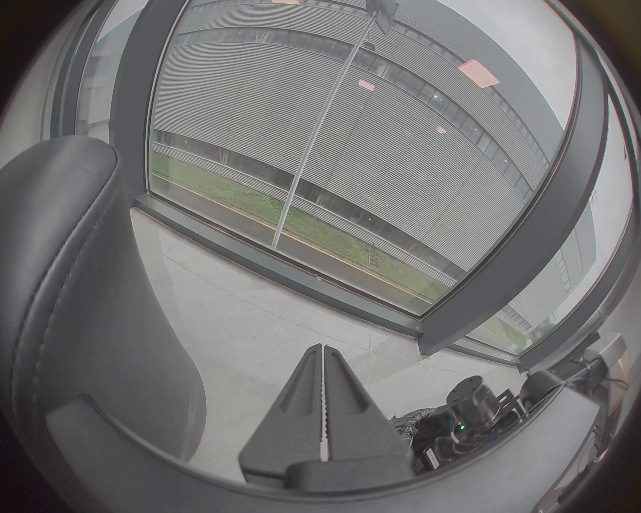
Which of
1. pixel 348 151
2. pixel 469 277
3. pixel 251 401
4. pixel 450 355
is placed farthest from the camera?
pixel 450 355

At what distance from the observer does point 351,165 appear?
0.431 meters

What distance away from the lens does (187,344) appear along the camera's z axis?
335mm

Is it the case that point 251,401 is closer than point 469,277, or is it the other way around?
point 251,401

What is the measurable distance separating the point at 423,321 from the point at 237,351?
71.4 centimetres

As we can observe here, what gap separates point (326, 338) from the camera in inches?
20.33

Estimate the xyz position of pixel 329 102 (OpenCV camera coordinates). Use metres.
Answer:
(0.019, -0.389, 0.341)

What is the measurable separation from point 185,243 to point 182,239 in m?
0.028

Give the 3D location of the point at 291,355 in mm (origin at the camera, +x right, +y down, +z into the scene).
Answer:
(-81, 271, 435)

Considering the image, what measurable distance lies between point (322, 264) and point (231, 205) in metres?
0.390

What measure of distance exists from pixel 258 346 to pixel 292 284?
236 millimetres

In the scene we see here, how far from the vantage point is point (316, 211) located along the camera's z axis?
20.50 inches

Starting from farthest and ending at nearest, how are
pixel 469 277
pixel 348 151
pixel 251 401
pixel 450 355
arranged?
pixel 450 355
pixel 469 277
pixel 348 151
pixel 251 401

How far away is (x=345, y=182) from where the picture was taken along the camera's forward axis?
1.504 ft

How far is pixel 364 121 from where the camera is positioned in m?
0.359

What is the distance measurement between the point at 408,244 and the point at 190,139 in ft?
2.703

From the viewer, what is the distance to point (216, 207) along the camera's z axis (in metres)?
0.568

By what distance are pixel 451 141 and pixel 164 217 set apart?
100.1 centimetres

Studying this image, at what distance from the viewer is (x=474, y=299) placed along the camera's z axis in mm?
467

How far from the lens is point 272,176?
1.570 ft

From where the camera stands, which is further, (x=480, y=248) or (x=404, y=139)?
(x=480, y=248)

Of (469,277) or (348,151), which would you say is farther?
(469,277)

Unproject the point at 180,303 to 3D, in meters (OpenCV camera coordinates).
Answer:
(-0.397, 0.128, 0.396)
